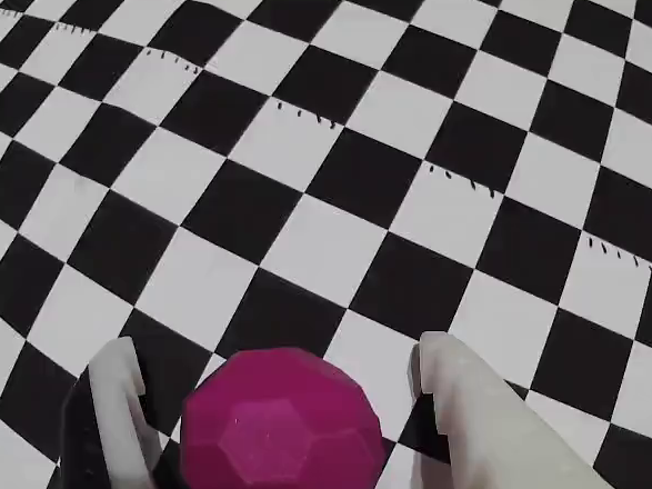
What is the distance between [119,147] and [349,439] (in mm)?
91

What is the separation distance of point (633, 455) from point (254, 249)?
0.09 meters

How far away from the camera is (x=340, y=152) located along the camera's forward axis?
136 millimetres

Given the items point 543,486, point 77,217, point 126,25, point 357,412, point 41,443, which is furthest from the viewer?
point 126,25

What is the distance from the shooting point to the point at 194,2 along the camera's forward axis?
15.8 centimetres

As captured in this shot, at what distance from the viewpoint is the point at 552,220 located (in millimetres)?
128

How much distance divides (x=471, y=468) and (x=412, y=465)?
0.100 ft

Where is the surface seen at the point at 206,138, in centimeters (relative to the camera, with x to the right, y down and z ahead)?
(-2.8, -2.5, 13.8)

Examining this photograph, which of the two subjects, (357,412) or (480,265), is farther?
(480,265)

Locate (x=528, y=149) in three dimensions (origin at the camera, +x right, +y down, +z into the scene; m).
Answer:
(0.047, -0.022, 0.136)

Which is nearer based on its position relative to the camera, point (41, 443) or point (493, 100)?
point (41, 443)

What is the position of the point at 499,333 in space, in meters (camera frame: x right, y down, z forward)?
(0.035, 0.018, 0.118)

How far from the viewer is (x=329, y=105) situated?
0.14m

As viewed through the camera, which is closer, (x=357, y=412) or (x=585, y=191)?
(x=357, y=412)

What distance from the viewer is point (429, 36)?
0.496ft

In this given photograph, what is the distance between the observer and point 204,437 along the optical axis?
8.3 centimetres

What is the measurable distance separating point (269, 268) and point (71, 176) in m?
0.06

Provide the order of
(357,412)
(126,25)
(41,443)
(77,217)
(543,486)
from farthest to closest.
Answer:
(126,25)
(77,217)
(41,443)
(357,412)
(543,486)

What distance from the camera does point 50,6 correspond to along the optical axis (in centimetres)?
16.3

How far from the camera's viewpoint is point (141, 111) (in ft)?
0.47

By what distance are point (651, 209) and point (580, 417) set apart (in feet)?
0.18

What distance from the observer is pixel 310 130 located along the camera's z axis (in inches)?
5.46

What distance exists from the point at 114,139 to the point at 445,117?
0.08 metres
